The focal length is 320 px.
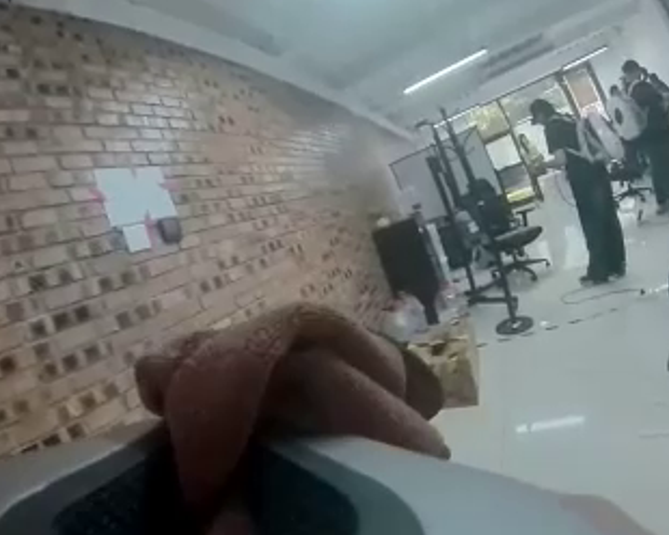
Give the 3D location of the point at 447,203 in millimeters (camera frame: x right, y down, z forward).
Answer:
(1068, -576, 3148)

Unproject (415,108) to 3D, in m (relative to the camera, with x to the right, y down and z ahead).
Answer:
(1.297, -2.297, 4.774)

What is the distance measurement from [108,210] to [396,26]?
3520 mm

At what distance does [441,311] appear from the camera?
107.65 inches

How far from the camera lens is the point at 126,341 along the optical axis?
32.32 inches

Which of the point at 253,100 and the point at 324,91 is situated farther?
the point at 324,91

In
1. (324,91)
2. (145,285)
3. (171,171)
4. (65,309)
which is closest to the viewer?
(65,309)

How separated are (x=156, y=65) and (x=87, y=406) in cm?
148.4

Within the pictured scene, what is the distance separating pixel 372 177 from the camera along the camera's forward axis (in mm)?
3638

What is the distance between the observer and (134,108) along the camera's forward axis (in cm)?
105.2

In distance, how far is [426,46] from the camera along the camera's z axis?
3.68 meters

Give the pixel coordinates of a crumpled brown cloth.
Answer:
(268, 376)

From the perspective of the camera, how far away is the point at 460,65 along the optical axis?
4.17 meters

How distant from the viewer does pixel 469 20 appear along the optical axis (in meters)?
3.39

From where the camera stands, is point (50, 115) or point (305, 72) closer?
point (50, 115)

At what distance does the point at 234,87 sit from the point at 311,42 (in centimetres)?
147.3

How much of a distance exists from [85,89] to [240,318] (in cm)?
110.5

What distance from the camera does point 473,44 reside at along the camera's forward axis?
393.4 cm
